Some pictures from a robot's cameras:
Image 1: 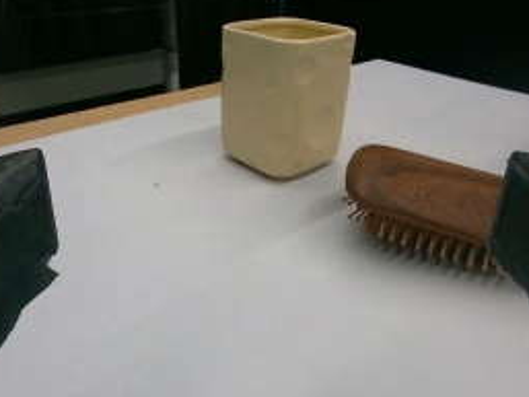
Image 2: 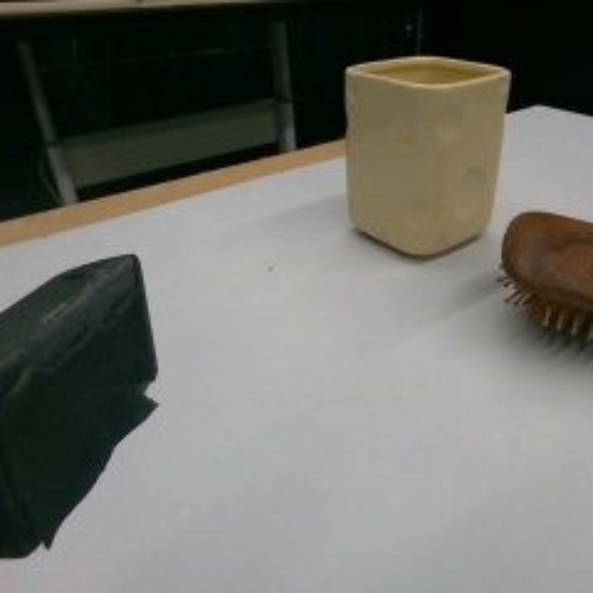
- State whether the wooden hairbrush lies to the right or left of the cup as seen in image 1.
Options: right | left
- right
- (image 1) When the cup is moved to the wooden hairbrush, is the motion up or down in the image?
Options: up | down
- down
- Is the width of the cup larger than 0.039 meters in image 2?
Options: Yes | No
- Yes
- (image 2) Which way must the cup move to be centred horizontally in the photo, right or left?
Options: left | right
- left
